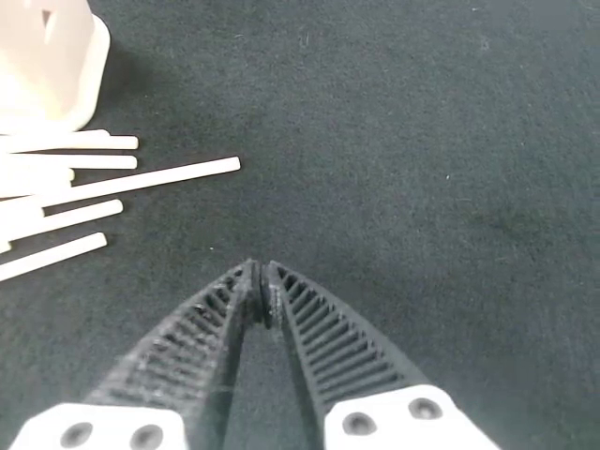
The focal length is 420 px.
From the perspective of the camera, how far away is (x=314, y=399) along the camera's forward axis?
0.084 meters

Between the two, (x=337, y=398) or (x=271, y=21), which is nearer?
(x=337, y=398)

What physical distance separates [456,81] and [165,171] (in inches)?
6.06

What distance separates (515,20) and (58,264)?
266 mm

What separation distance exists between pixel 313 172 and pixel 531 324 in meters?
0.113

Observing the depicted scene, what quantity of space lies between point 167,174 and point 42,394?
0.310ft

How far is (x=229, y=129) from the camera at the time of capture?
0.198m

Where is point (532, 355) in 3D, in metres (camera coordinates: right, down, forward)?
(0.098, 0.056, 0.175)

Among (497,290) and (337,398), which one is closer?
(337,398)

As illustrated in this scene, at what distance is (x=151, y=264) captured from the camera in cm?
17.2

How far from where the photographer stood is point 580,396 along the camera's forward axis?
6.76 inches

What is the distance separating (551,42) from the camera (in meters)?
0.240

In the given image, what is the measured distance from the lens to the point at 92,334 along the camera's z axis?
0.160 meters

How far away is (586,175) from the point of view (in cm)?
21.0

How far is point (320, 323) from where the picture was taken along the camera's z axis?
105 millimetres

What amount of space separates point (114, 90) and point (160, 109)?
0.023 m

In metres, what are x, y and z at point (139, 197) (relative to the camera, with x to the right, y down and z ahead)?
(-0.066, -0.009, 0.181)

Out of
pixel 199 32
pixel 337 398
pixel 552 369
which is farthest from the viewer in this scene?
pixel 199 32

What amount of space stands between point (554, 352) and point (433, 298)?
2.13 inches

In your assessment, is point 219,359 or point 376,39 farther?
point 376,39

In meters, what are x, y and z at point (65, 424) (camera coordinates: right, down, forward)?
(-0.040, 0.035, 0.074)

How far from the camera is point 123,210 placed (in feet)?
0.584

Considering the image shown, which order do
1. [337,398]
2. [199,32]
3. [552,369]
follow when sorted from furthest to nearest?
[199,32] → [552,369] → [337,398]
